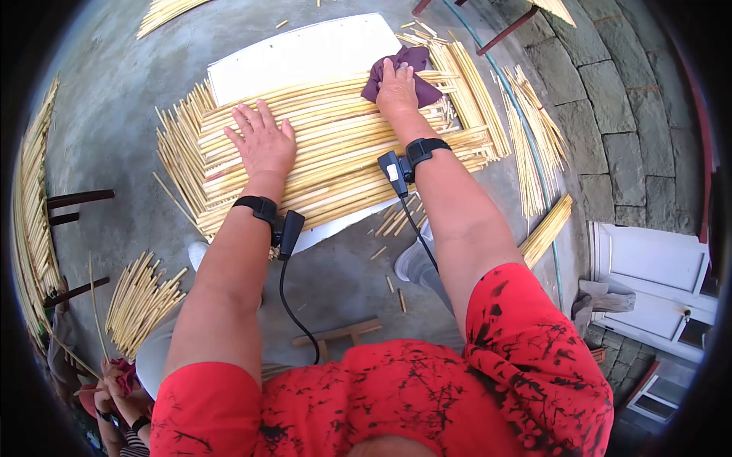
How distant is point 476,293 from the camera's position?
200mm

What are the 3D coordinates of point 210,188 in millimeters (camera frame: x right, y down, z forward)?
(-265, -63, 329)

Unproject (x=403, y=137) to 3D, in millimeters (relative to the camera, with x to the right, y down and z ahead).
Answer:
(53, -129, 322)

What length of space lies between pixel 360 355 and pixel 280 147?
0.310 m

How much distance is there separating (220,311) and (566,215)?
1379 mm

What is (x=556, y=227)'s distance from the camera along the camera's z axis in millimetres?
864

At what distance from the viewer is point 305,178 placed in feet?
1.203

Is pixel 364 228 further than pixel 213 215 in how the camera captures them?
Yes

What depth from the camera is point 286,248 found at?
30.3 cm

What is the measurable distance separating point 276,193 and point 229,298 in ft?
0.564

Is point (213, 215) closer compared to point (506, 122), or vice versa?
point (213, 215)

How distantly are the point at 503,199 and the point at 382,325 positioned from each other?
65.0 centimetres

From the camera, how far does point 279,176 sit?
12.64 inches

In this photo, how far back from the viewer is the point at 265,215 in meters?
0.277

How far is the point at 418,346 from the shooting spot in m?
0.232

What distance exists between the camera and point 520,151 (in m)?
0.810

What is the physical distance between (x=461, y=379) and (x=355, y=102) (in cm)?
44.1

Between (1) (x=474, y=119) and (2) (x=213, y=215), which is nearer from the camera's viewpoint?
(2) (x=213, y=215)

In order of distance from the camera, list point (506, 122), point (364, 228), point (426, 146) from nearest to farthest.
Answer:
point (426, 146) → point (364, 228) → point (506, 122)

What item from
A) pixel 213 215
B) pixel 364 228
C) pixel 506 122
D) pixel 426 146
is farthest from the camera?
pixel 506 122

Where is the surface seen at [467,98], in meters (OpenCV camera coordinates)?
(0.361, -0.460, 0.700)

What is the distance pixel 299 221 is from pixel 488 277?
26.0 cm

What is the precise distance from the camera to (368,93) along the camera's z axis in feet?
1.255
